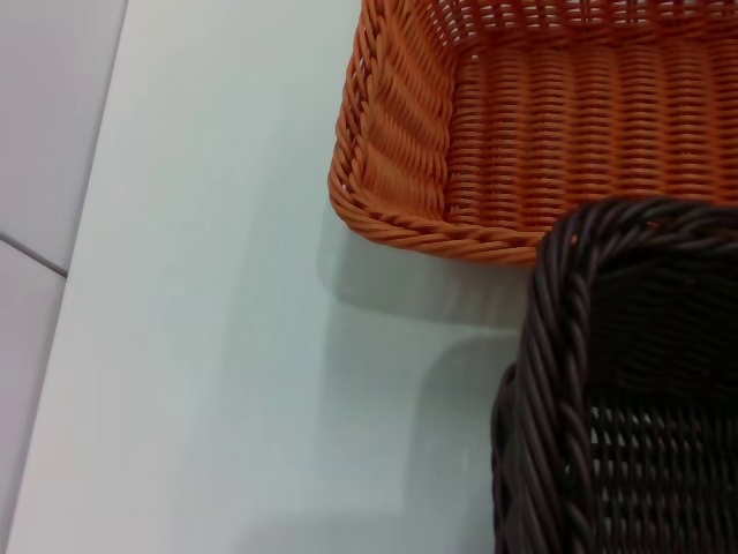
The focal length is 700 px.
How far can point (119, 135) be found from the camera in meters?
0.492

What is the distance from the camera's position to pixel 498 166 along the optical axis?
0.397m

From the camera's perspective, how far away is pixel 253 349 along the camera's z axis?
402 mm

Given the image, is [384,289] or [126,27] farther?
[126,27]

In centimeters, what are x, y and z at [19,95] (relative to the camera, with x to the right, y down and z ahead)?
(-20.4, -11.0, 42.3)

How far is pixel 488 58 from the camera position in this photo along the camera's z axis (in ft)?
1.398

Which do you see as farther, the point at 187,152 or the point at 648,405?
the point at 187,152

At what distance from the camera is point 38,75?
1.438 ft

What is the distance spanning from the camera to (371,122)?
0.342 meters

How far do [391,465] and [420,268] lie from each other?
0.356ft

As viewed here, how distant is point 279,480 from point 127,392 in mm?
111

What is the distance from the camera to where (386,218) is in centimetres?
30.9

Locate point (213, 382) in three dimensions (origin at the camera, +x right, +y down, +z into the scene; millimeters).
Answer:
(-84, 58, 401)

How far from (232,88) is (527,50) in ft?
0.641

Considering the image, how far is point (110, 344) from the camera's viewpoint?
429 millimetres

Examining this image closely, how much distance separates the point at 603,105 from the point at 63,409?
1.172ft

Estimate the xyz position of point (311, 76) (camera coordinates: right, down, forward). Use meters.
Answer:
(-0.032, -0.134, 0.463)

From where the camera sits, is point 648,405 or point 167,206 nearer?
point 648,405

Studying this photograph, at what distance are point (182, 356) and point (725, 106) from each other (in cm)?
32.9

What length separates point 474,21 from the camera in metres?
0.417
